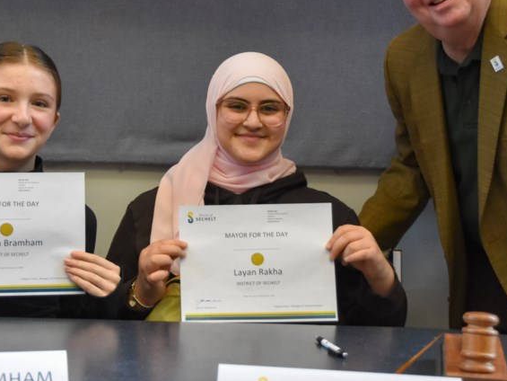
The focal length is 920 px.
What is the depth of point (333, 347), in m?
1.837
